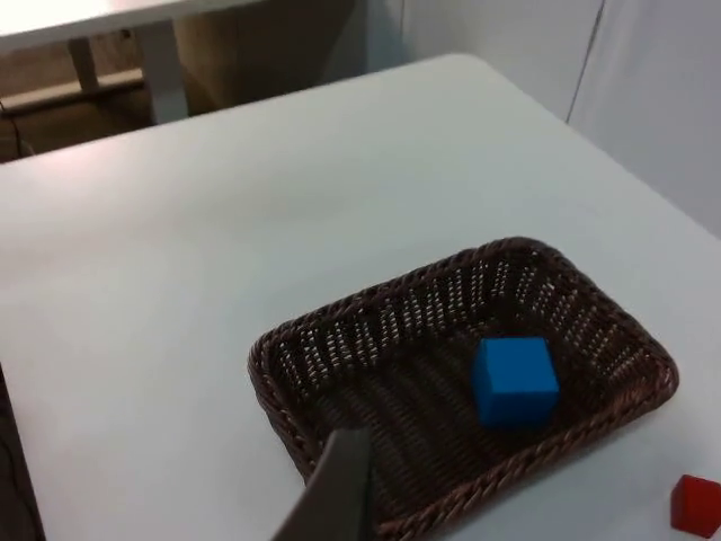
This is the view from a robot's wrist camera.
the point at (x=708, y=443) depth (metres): 0.563
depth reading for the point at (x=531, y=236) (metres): 0.730
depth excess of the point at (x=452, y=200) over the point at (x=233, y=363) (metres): 0.174
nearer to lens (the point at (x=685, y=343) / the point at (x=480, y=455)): point at (x=480, y=455)
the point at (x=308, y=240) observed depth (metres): 0.704
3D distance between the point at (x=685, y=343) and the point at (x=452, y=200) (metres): 0.277
